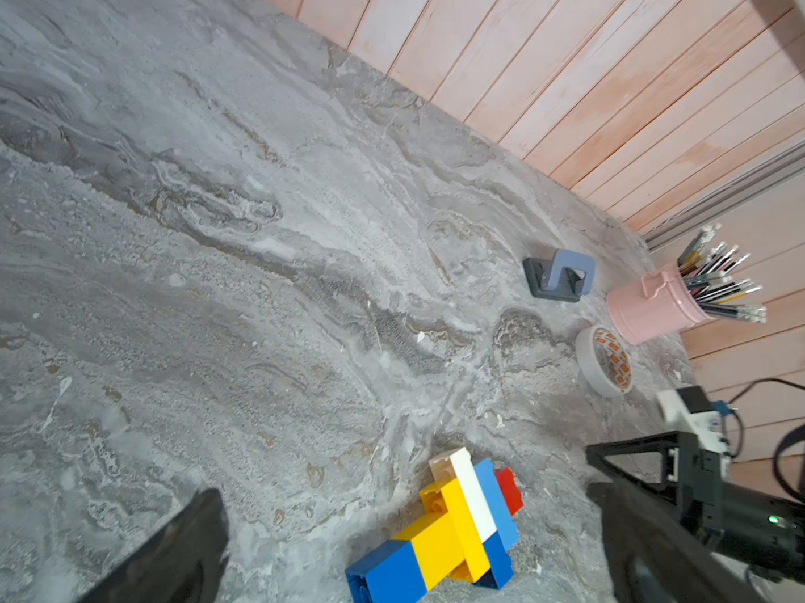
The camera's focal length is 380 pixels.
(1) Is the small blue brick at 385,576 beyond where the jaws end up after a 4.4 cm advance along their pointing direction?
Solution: yes
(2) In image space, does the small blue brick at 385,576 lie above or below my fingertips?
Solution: below
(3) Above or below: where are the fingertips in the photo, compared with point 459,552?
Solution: above
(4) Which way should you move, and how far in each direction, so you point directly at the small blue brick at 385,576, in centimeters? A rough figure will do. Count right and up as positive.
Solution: (-2, -18)
